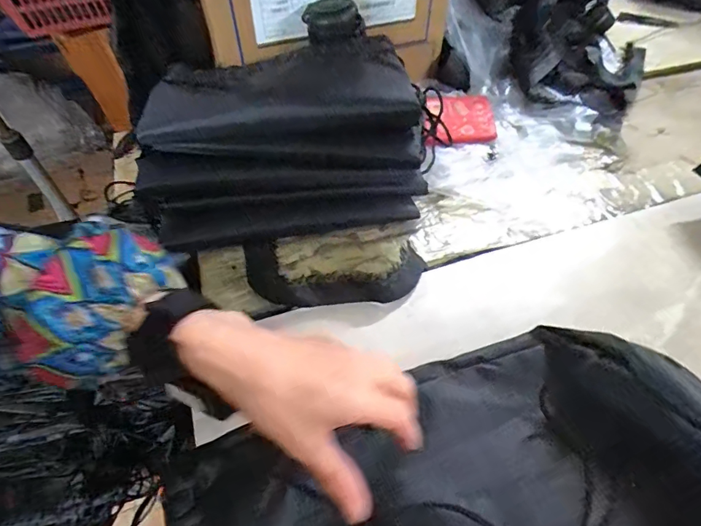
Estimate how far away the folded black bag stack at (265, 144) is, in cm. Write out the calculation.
Edges: (137, 165), (420, 122)
Real span ≈ 32.4 cm
Apparent span = √((420 − 137)² + (165 − 122)²) = 286 px
Focal length ≈ 440 px
Depth = focal length × real span / apparent span = 440 × 32.4 / 286 = 49.8 cm
